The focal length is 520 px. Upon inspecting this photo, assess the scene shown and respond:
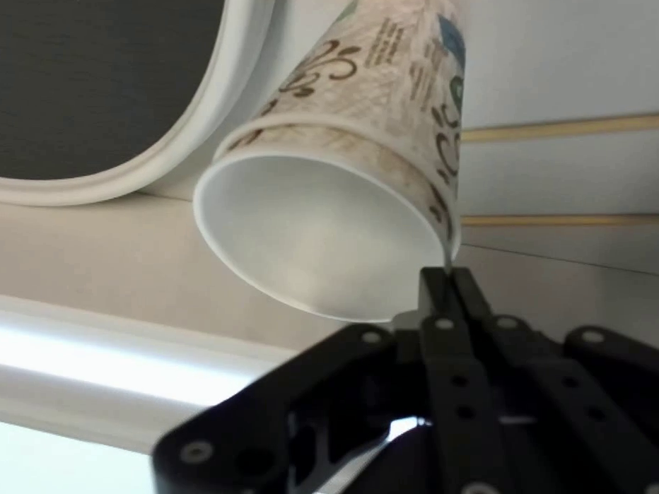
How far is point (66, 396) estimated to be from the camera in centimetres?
37.0

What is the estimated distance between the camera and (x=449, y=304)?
0.139 meters

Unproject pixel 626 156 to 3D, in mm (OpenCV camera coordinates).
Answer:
(156, -48, 268)

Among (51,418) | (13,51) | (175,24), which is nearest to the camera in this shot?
(175,24)

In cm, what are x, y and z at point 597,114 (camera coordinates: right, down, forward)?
(13.4, -6.6, 25.4)

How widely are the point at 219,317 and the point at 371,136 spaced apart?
7.70 inches

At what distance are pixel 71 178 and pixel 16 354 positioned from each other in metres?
0.139

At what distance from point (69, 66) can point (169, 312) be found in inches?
5.71

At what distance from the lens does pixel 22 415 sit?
0.364 meters

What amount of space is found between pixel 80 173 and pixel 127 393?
0.153 m

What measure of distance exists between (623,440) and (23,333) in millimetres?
390

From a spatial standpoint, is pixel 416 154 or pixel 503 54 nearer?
pixel 416 154

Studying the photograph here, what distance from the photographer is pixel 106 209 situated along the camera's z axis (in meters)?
0.372

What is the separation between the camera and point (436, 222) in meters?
0.156

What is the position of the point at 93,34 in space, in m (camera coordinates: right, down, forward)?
(-0.115, -0.104, 0.259)

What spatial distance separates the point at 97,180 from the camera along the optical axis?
336 millimetres

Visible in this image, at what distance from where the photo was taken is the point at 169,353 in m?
0.341

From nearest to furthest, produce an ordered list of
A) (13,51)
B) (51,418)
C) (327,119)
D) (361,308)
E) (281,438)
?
(281,438) → (327,119) → (361,308) → (13,51) → (51,418)

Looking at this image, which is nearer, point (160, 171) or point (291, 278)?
point (291, 278)

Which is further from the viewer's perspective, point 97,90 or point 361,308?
point 97,90

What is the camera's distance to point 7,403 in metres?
0.369

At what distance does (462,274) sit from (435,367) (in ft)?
0.204

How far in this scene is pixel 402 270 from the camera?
19.8 centimetres
